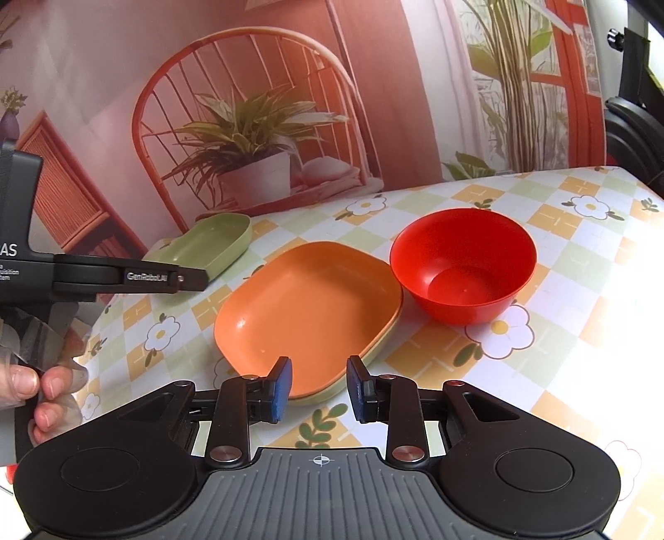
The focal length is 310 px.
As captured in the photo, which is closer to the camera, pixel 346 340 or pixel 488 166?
pixel 346 340

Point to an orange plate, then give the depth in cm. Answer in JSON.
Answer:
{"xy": [307, 308], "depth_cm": 32.1}

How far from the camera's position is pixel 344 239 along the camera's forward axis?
0.402 m

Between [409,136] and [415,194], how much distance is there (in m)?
0.173

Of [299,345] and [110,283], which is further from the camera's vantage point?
[299,345]

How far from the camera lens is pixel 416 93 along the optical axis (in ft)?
1.512

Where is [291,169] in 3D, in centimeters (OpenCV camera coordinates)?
(-5.7, -23.9, 58.1)

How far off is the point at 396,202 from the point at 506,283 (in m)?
0.224

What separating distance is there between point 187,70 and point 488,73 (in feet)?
1.793

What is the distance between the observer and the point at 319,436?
226mm

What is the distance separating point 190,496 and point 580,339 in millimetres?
290

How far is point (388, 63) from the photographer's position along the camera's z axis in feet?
1.390

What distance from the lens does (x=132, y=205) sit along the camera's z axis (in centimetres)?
60.4

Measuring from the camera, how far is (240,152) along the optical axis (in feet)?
1.804

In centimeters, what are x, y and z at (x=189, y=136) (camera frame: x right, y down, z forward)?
(-25.1, -29.6, 51.1)

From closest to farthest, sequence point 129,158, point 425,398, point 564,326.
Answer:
point 425,398 < point 564,326 < point 129,158

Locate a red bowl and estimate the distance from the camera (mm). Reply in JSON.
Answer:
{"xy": [465, 266], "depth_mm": 293}

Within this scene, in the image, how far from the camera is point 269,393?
9.2cm

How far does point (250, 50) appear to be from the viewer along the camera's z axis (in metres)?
0.398
